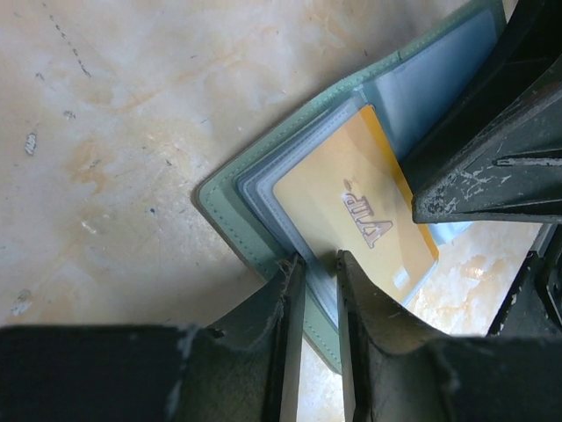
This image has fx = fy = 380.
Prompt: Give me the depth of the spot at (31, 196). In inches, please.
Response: About 4.4 inches

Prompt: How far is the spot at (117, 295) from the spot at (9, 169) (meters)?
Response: About 0.045 meters

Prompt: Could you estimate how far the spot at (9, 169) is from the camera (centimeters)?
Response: About 10.8 centimeters

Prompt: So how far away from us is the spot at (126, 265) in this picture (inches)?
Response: About 4.8 inches

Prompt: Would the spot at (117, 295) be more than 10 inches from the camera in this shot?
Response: Nope

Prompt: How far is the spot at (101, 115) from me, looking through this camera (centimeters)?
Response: About 12.1 centimeters

